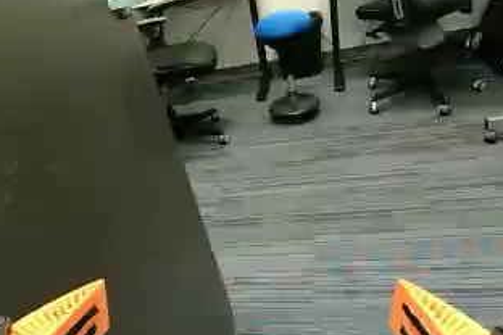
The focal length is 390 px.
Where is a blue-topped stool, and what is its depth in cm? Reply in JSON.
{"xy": [290, 33], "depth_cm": 198.8}
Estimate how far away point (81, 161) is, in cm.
40.7
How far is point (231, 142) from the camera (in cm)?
229.7
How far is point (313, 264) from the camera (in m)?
1.389
